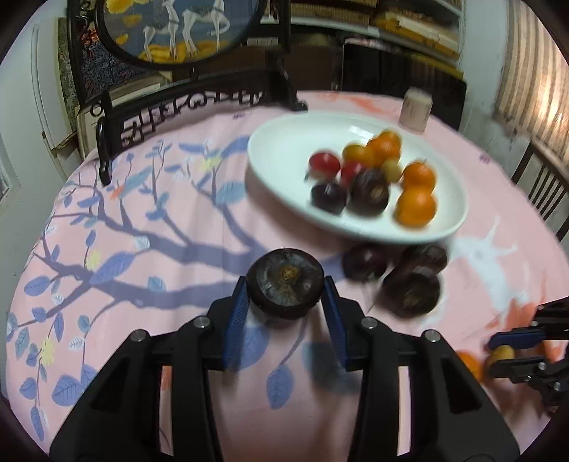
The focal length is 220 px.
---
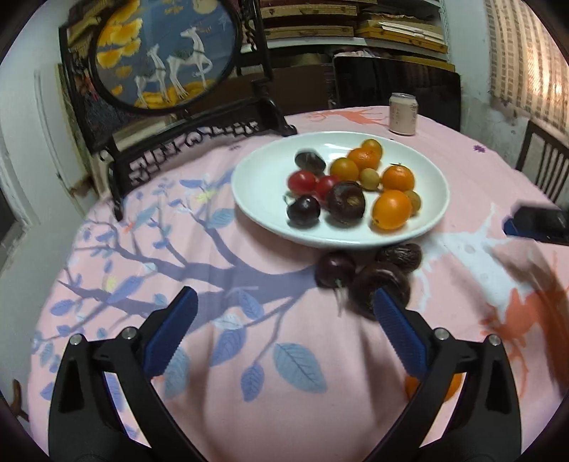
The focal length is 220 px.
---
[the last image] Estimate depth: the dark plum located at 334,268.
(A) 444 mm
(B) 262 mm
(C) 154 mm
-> C
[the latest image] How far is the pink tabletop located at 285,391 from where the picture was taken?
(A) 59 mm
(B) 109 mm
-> B
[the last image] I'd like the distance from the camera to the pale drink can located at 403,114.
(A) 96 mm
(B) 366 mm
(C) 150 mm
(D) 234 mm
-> B
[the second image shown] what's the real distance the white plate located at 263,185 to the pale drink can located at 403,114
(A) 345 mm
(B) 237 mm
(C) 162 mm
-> A
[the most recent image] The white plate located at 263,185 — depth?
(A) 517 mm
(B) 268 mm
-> B
